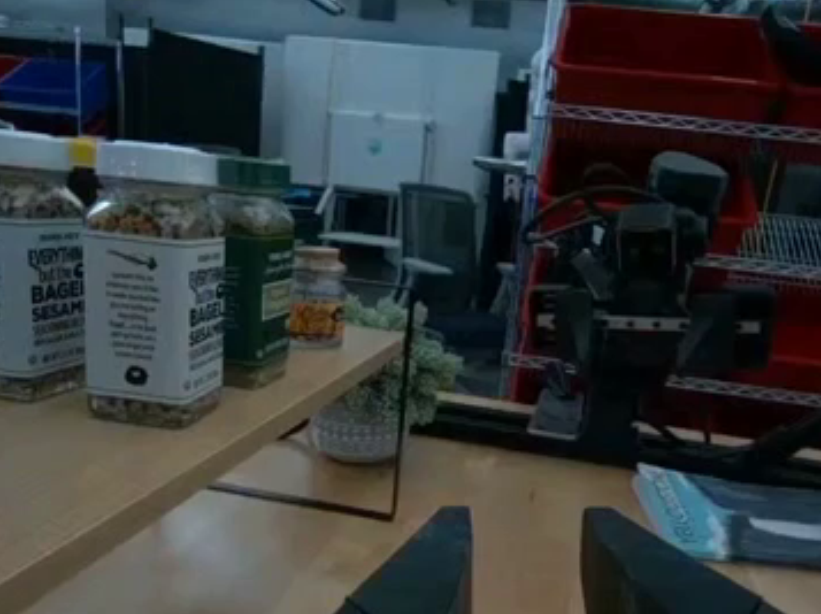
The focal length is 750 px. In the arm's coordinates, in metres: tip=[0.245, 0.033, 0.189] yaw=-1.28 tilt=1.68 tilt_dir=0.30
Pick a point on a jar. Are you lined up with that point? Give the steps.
Jar: pixel (157, 231)
Going straight down, the gripper lands: below the picture
Gap right in the picture ~ -0.127 m
Gap up in the picture ~ 0.177 m
Picture right, in the arm's axes = (cos(yaw), sin(yaw)) = (cos(-1.28), sin(-1.28)) = (0.287, -0.958)
Picture up, in the arm's axes = (-sin(yaw), cos(yaw)) = (0.958, 0.287)
Move = gap right * picture right + gap up * picture up = -0.127 * (0.287, -0.958) + 0.177 * (0.958, 0.287) = (0.133, 0.172) m
Target = tip + move = (0.245, 0.033) + (0.133, 0.172) = (0.378, 0.205) m
Distance to move = sqrt(0.133**2 + 0.172**2) = 0.217 m
Lined up (within 0.02 m)? 0.217 >= 0.02, so no
